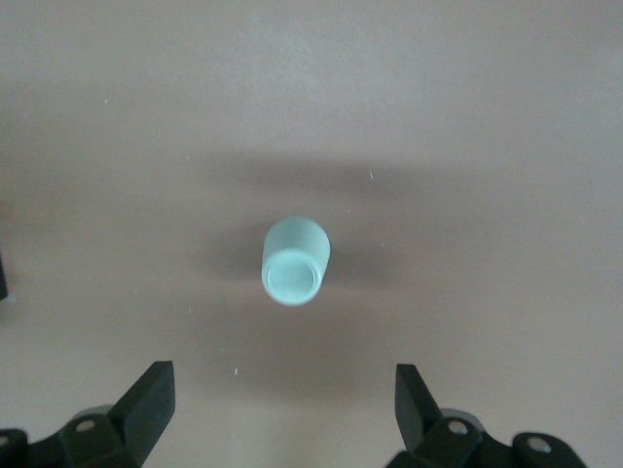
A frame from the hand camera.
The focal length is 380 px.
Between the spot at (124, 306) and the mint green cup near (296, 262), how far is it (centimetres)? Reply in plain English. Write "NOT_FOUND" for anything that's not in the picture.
It's about 25.4 cm.
